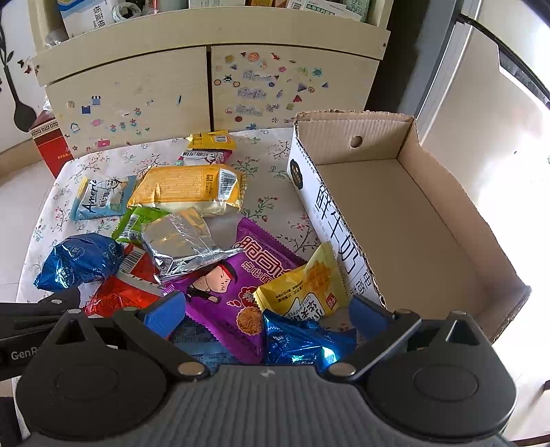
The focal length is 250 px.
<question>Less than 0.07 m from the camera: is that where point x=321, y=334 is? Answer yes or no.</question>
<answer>No</answer>
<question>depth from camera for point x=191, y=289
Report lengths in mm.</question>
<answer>188 mm</answer>
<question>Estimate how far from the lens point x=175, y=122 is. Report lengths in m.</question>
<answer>0.353 m</answer>
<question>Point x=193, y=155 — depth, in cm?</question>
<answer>29.9 cm</answer>
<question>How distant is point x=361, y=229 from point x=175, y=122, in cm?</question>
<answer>31.0 cm</answer>
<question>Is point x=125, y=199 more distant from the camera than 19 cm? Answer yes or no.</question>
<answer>Yes</answer>
